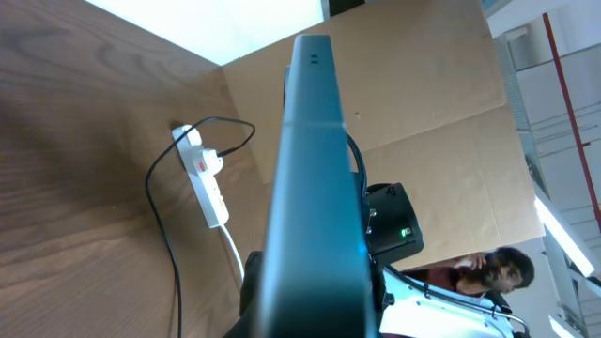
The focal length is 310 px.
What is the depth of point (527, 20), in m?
3.055
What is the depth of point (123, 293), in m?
0.360
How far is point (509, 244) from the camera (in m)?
0.899
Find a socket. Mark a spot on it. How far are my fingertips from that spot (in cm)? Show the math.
Where the fingertips would meet: at (299, 277), depth ≈ 9.5 cm
Socket: at (208, 184), depth ≈ 59.7 cm
Ahead = object depth - fingertip depth = 59.7 - 9.5 = 50.2 cm
Right of the fingertips ≈ -18.5 cm
Down from the fingertips ≈ -0.5 cm
Straight-line distance = sqrt(ahead^2 + right^2 + down^2) = sqrt(50.2^2 + (-18.5)^2 + (-0.5)^2) = 53.5 cm
